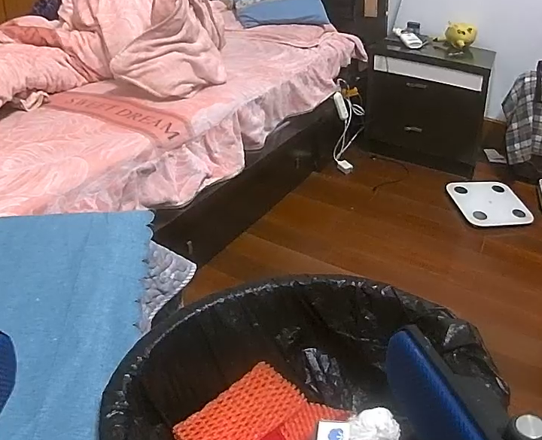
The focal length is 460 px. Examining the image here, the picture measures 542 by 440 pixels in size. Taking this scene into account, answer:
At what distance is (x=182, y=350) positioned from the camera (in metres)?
0.445

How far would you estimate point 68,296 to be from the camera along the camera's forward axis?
1.631 feet

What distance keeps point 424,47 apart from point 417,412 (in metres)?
1.948

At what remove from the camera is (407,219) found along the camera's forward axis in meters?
1.575

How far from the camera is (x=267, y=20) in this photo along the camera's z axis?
1.942m

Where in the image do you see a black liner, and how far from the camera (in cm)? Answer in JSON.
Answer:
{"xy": [141, 371], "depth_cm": 39.5}

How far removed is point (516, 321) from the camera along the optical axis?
1155 mm

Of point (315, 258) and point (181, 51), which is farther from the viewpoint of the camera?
point (315, 258)

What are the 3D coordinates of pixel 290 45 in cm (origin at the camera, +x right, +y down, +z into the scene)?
(9.1, -69.4, 176.2)

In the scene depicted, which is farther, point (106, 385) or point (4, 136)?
point (4, 136)

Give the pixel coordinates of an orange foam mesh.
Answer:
(239,413)

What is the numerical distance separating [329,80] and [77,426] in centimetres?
161.8

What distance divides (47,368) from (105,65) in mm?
1189

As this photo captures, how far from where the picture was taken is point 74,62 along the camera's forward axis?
1.325 m

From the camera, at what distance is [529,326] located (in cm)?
113.4

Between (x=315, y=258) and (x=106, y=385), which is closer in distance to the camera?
(x=106, y=385)

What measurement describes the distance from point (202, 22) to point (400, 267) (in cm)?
97.7

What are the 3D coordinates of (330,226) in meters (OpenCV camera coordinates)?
(0.198, 0.023, 1.542)

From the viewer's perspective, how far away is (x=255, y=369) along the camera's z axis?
0.478m
